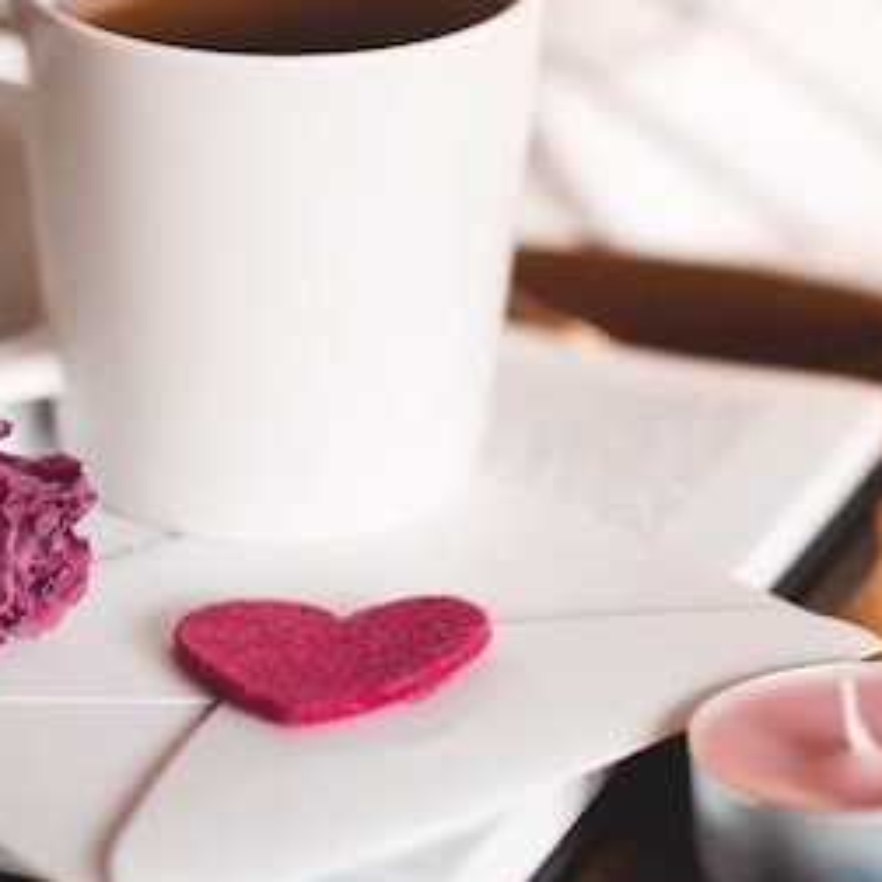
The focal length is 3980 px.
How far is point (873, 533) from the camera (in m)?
0.58
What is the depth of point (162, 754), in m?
0.50
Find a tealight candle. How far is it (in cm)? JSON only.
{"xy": [862, 792], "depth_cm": 48.0}
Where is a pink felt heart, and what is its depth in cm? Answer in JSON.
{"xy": [327, 652], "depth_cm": 51.4}
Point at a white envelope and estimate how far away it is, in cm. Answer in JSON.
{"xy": [327, 789], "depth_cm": 48.7}
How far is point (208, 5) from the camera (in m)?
0.56
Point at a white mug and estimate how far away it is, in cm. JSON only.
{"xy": [243, 204], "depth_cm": 52.8}
